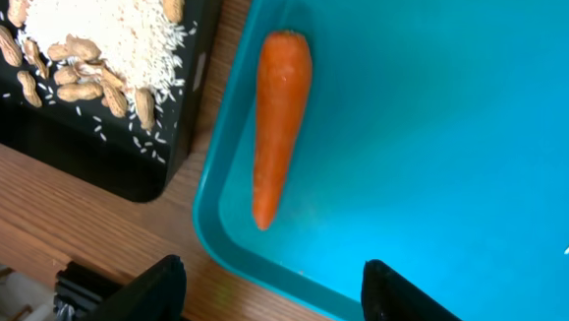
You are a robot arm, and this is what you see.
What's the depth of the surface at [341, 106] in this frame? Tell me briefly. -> Estimated at 0.199 meters.
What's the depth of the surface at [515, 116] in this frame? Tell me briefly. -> Estimated at 0.180 meters.
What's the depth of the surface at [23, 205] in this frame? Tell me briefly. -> Estimated at 0.299 meters.
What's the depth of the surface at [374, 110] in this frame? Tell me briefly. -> Estimated at 0.196 meters.
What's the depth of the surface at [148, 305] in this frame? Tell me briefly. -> Estimated at 0.071 meters.
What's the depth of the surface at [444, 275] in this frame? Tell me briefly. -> Estimated at 0.228 meters.
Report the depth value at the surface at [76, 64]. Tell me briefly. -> 0.218 meters or so.
